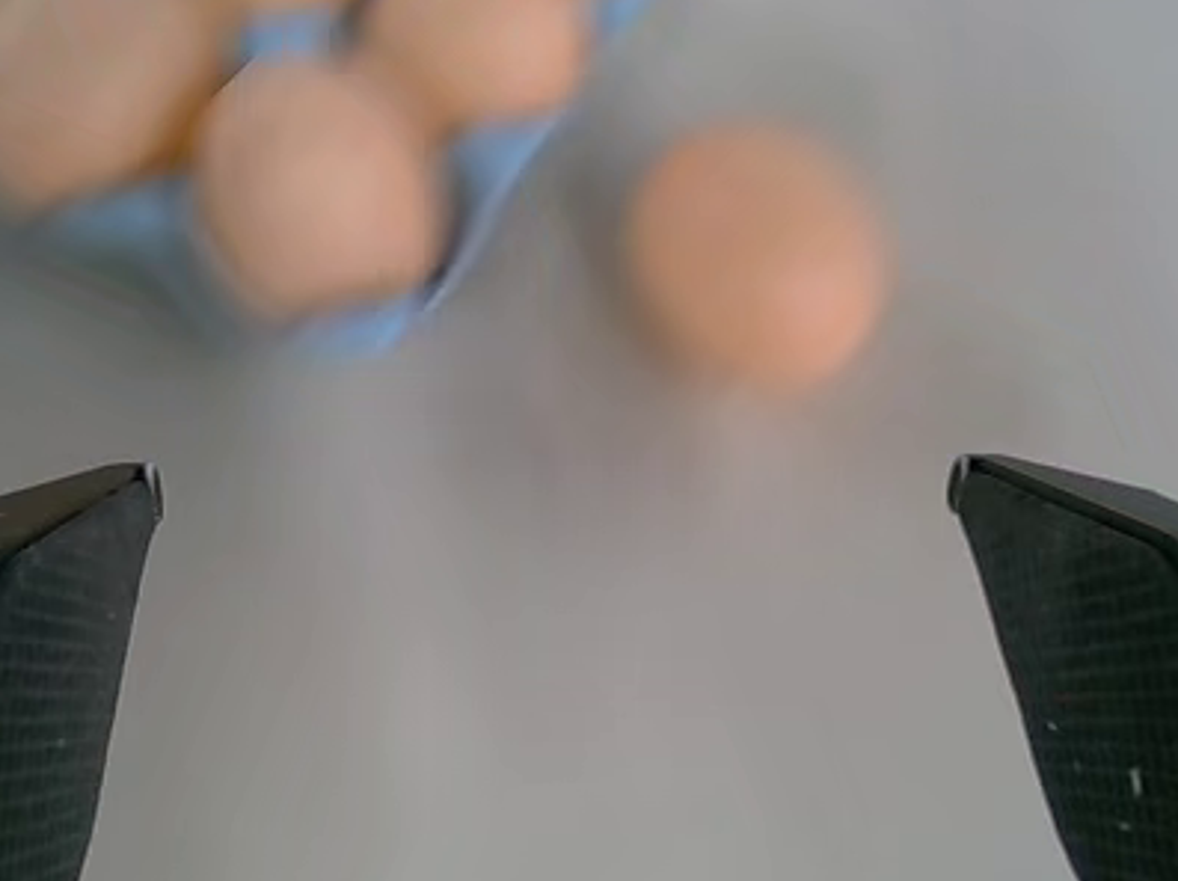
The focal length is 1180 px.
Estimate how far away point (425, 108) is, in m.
0.20
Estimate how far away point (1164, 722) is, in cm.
7.3
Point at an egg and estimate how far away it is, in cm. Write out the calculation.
Location: (318, 182)
Edges: (195, 208), (434, 158)
Span in the image = √((434 - 195)² + (208 - 158)²) = 244 px
True span ≈ 3.7 cm
Distance from the camera = focal length · true span / span in the image = 1180 · 3.7 / 244 = 17.9 cm
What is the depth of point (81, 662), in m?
0.08
